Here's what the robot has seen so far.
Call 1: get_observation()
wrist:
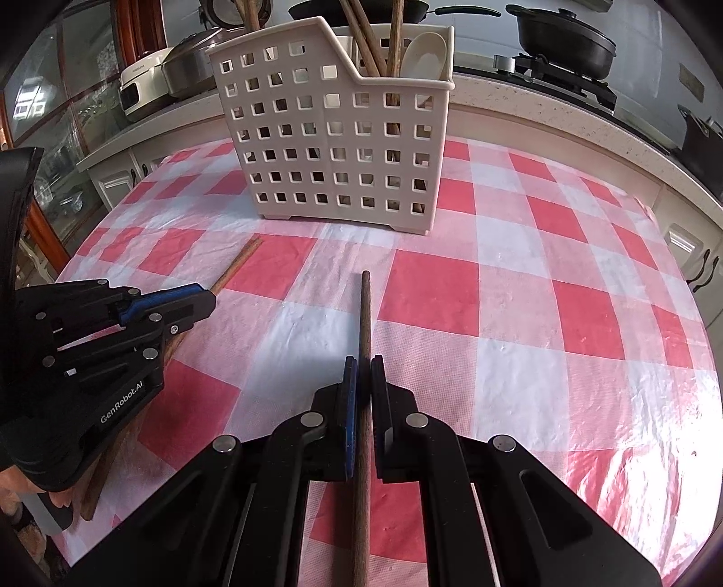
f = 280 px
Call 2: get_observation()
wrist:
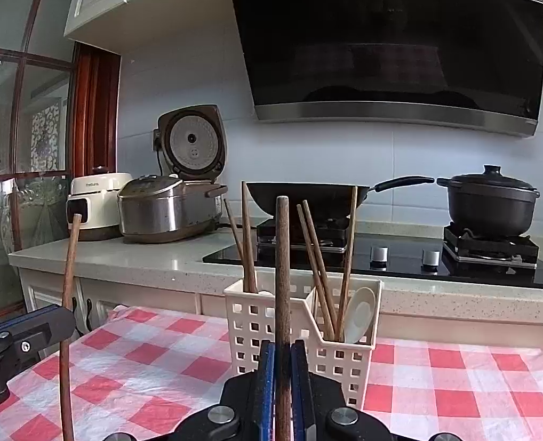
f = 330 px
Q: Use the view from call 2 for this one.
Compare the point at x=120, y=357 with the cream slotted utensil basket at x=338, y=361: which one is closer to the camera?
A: The cream slotted utensil basket at x=338, y=361.
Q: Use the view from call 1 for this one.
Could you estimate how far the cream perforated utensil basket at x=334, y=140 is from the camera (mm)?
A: 148 mm.
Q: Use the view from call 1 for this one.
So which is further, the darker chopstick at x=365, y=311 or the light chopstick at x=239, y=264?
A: The light chopstick.
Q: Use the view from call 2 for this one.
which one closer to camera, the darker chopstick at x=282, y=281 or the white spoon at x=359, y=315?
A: The darker chopstick.
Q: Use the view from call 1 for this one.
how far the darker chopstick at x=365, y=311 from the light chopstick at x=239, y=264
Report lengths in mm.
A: 101 mm.
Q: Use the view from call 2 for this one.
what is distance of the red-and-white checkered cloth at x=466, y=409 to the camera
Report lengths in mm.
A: 294 mm.
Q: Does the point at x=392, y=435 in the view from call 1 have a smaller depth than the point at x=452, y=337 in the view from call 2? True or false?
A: True.
